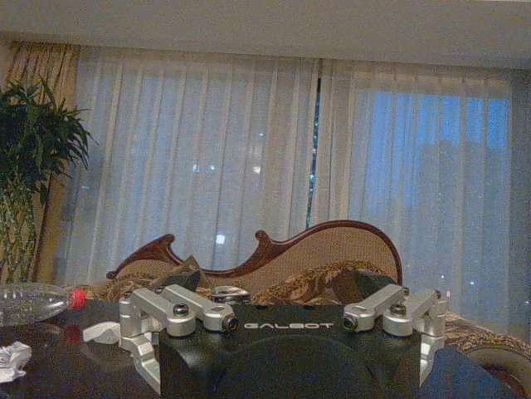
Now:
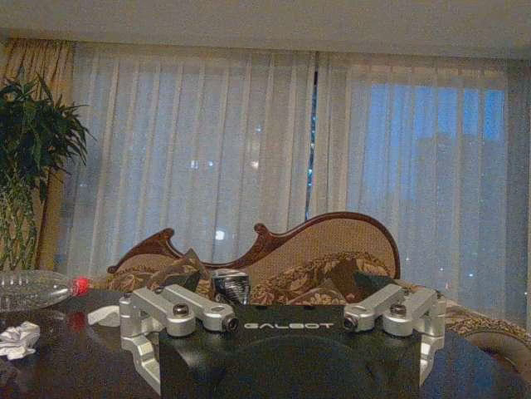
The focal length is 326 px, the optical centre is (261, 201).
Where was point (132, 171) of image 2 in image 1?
[133, 176]
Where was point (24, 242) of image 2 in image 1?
[23, 246]
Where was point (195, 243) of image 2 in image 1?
[195, 250]
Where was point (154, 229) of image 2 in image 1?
[155, 235]
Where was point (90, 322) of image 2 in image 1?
[85, 339]
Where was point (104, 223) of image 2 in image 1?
[105, 227]
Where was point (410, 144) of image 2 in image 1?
[413, 152]
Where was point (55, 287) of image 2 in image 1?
[50, 300]
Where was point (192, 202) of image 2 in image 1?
[193, 207]
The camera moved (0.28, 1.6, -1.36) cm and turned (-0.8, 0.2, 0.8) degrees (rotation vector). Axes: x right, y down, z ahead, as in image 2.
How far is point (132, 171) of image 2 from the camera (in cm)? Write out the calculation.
In image 1: (133, 176)
Lens distortion: small
Without the rotation = (133, 176) rotated by (0.8, -0.2, -0.8) degrees = (131, 173)
Disparity in y = 173 - 171 = 2 px, too small to triangulate
Estimated depth ≈ 271.0 cm
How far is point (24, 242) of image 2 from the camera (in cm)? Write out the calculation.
In image 1: (23, 246)
Lens distortion: small
Without the rotation = (23, 246) rotated by (0.8, -0.2, -0.8) degrees = (22, 245)
Disparity in y = 245 - 242 = 3 px, too small to triangulate
Estimated depth ≈ 206.4 cm
